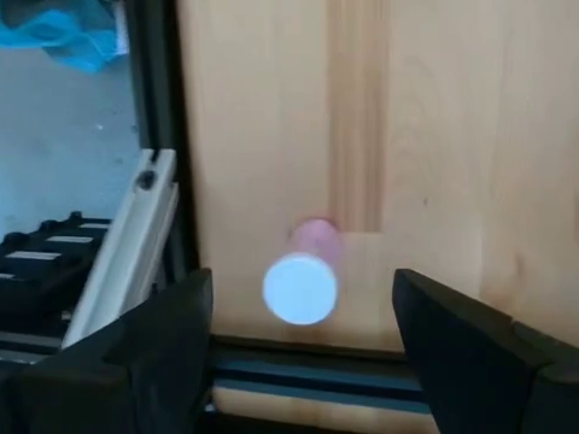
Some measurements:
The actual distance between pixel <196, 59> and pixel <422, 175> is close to 4.8 in.
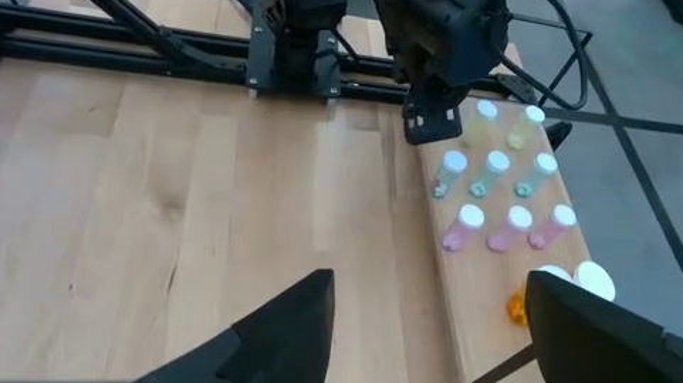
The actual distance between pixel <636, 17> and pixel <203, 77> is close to 127.3 in.
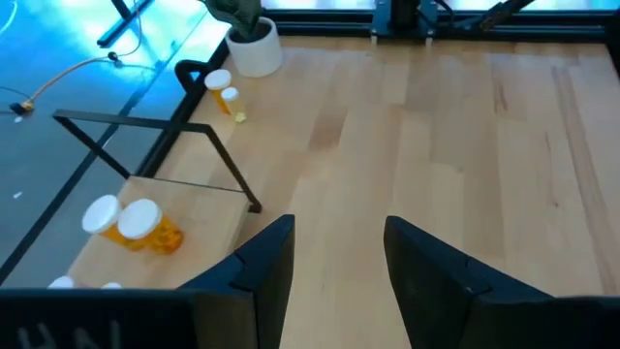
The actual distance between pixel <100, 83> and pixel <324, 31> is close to 85.7 in.
